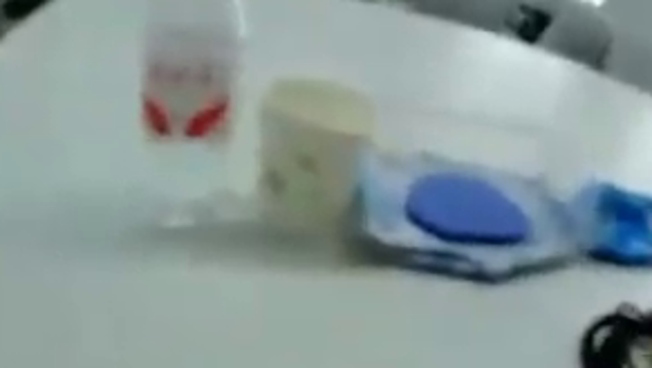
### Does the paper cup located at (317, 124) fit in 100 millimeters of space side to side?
yes

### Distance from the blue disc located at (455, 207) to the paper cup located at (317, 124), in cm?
14.5 centimeters

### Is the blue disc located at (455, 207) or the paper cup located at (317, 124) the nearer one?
the paper cup

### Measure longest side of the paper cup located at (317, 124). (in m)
0.087 meters

